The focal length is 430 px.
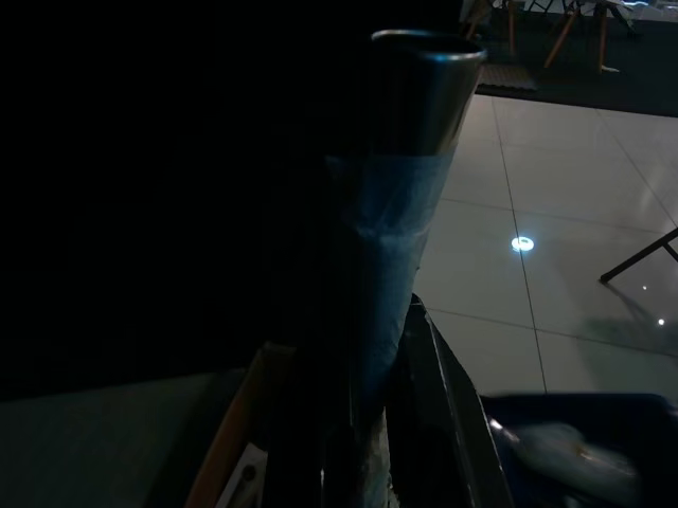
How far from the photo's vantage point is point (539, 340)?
1.01m

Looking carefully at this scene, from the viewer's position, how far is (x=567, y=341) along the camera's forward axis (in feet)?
3.33

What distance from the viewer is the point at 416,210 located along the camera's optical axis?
63 mm

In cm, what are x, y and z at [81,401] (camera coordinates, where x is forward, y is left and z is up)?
(85.2, 52.2, -29.3)

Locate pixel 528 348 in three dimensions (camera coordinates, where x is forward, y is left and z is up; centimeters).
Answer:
(99.4, -43.7, -21.7)

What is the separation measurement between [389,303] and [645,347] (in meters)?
1.20

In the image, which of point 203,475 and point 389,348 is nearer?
point 389,348

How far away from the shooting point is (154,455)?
78.5 cm

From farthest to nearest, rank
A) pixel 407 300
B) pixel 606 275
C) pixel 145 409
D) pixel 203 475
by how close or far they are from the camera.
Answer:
pixel 606 275 → pixel 145 409 → pixel 203 475 → pixel 407 300

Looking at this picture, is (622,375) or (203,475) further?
(622,375)

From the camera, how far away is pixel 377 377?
0.242 ft

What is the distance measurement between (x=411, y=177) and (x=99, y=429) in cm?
95.8

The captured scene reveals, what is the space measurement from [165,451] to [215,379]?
161mm

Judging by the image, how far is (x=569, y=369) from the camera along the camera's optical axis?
952mm

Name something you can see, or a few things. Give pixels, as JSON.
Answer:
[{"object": "taped metal broom handle", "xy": [407, 160]}]

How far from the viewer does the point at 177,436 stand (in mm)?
810

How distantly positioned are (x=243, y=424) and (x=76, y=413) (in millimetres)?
374

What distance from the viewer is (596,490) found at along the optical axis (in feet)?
1.98
